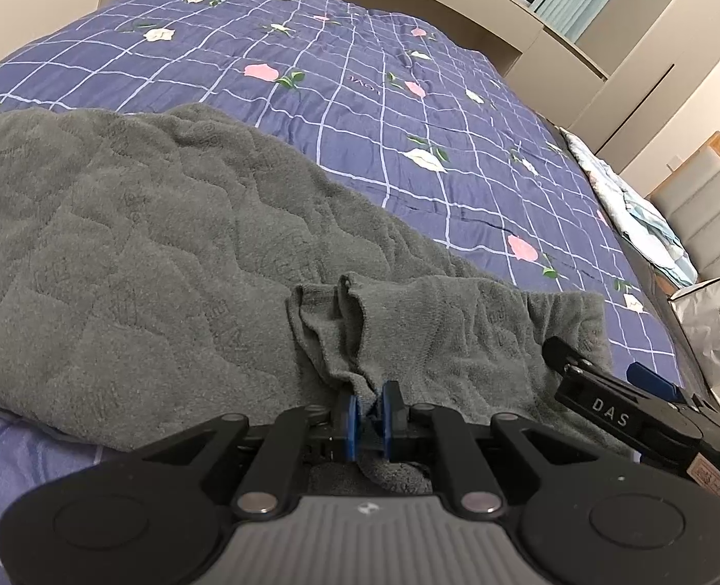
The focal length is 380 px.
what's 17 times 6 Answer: 102
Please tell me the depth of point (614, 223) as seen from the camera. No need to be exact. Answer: The depth is 31 inches.
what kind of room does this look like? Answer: It looks like a bedroom, with pale cabinets in the background.
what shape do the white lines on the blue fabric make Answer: a grid of squares
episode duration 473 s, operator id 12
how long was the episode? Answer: 473 s
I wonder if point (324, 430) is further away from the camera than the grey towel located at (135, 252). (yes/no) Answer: no
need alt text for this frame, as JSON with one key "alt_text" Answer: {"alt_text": "Black gripper jaws pinching a grey textured cloth on a blue floral bedspread"}
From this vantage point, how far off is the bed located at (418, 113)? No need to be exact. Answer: The bed located at (418, 113) sits about 20 inches away.
